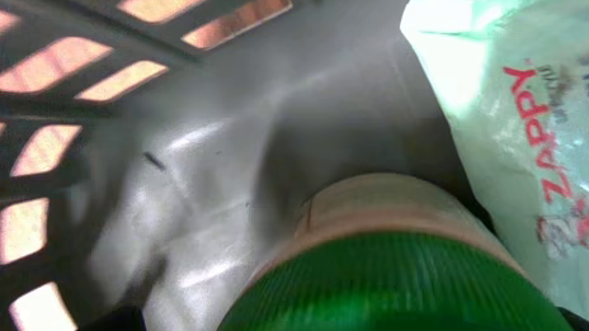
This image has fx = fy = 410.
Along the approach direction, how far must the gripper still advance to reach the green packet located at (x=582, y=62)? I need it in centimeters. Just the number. 2.8
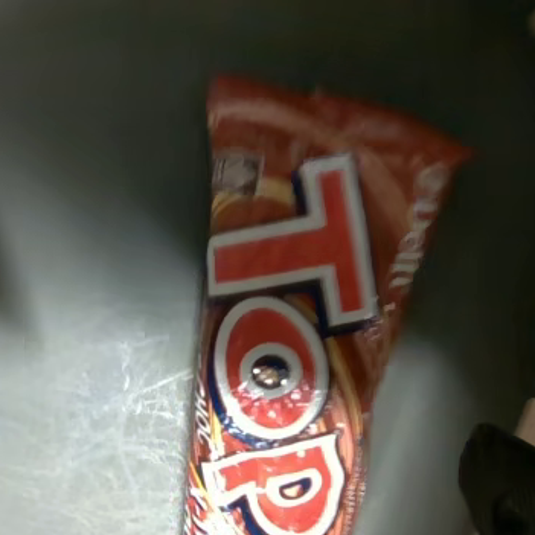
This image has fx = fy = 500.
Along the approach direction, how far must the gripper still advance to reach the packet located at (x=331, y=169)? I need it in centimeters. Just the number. 2.6
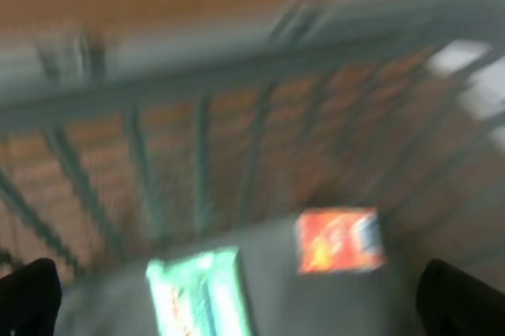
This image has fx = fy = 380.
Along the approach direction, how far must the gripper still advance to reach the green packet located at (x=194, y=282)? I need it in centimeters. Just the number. 17.4
